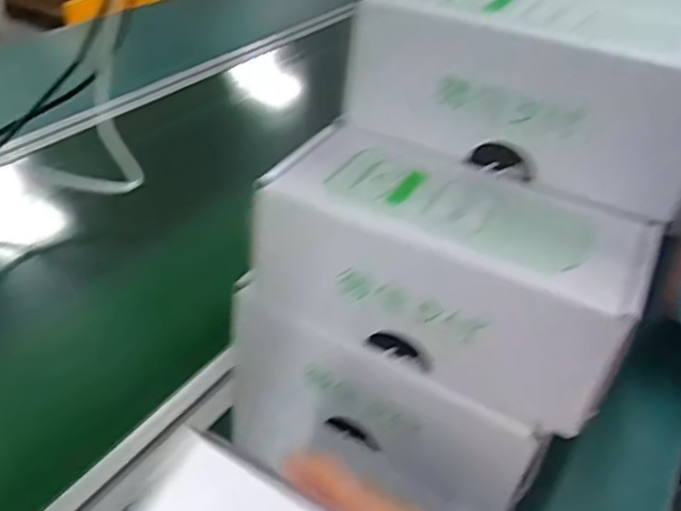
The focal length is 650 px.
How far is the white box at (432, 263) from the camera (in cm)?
34.9
